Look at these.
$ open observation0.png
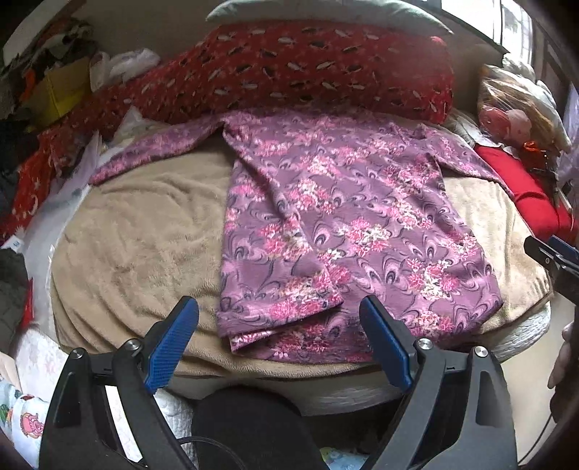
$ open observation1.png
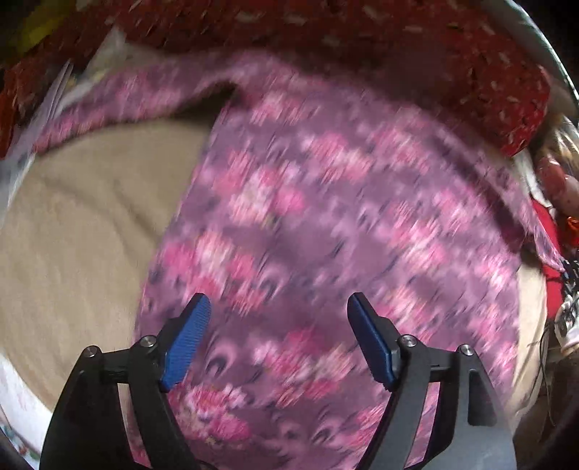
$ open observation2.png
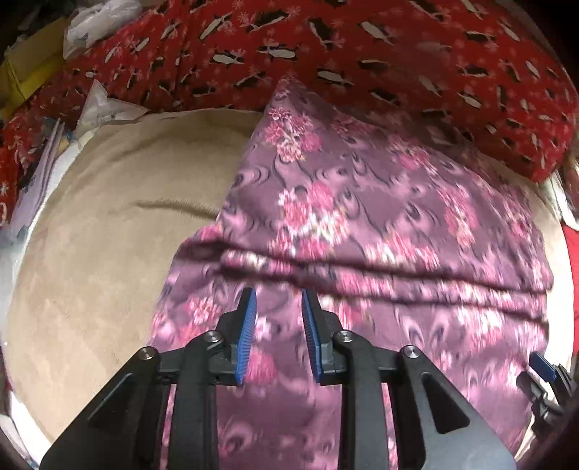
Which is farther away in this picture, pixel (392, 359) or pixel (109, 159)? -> pixel (109, 159)
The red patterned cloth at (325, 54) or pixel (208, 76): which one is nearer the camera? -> red patterned cloth at (325, 54)
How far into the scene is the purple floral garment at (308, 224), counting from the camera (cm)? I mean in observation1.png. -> 15.5
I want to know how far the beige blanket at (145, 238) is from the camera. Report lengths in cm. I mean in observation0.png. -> 26.7
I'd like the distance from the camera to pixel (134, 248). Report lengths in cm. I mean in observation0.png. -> 25.8
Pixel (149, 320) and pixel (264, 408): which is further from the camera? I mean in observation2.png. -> pixel (149, 320)
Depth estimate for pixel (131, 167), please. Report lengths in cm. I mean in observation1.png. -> 16.3
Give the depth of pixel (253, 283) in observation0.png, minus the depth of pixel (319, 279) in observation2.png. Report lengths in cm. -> 7.6
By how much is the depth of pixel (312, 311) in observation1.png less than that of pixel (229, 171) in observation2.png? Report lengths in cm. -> 6.4
